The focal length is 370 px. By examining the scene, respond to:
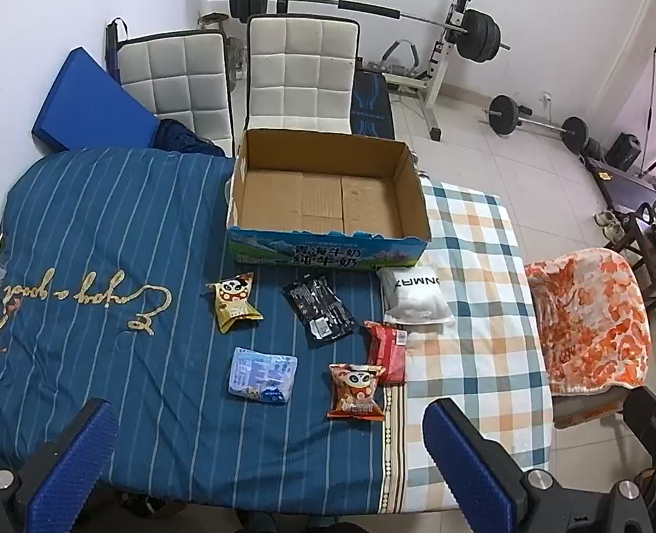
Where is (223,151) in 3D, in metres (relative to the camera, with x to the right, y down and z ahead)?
(-0.353, -0.406, 1.207)

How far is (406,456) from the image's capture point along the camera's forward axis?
51.3 centimetres

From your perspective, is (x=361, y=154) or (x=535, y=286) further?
(x=535, y=286)

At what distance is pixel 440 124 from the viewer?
7.375 feet

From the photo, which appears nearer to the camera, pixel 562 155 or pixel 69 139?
pixel 69 139

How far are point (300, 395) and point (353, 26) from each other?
3.924 feet

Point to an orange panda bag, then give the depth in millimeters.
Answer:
(353,389), 515 millimeters

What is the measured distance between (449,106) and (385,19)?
2.579ft

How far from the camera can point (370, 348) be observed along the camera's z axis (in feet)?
1.985

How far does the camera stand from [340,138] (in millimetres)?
715

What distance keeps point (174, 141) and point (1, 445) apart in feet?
3.352

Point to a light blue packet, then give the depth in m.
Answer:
(261, 376), 0.519 m

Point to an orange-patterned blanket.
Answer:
(588, 320)

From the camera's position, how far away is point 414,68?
2.229 metres

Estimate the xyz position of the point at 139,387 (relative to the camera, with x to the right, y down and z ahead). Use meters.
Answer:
(-0.290, 0.188, 0.499)

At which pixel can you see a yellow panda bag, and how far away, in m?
(234,300), 0.576 m

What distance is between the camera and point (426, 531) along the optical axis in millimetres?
1016

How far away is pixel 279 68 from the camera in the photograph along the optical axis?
1.218m

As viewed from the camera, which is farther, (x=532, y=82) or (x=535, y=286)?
(x=532, y=82)

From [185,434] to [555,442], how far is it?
152.9 cm

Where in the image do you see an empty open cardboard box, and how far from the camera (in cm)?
(326, 197), 75.5 cm

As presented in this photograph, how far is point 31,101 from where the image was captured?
0.607 metres

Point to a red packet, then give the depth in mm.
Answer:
(387, 350), 573 mm
